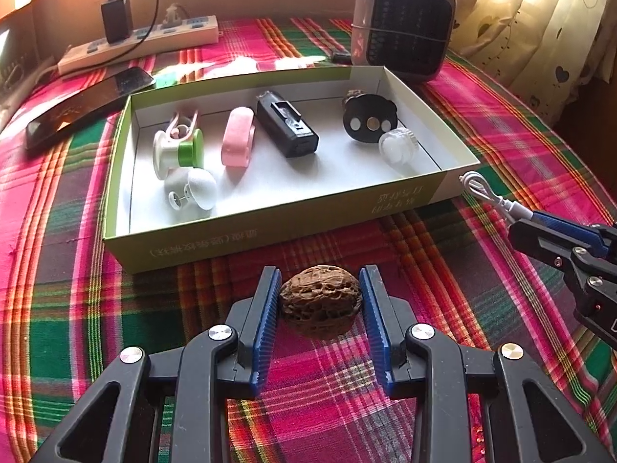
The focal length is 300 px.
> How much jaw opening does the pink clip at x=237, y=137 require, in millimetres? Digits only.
21
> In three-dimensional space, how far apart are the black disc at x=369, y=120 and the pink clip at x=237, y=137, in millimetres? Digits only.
103
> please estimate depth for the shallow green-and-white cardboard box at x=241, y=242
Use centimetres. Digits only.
15.8
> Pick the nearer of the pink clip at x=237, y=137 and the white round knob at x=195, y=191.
white round knob
